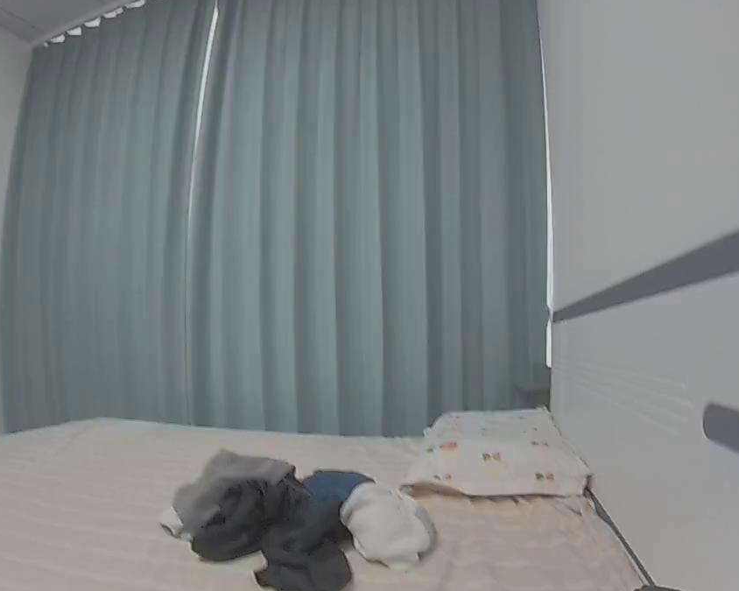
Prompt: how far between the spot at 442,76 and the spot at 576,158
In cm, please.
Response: Somewhere around 106.5 cm.

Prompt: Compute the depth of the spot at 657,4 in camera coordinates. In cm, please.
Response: The spot at 657,4 sits about 54.0 cm away.

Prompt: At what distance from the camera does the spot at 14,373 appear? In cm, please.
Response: 257.1 cm or so.

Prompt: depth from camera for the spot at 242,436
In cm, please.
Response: About 165.9 cm.

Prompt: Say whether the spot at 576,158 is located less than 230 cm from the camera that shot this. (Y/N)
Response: Y

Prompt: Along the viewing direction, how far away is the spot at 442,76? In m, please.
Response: It's about 2.043 m away.

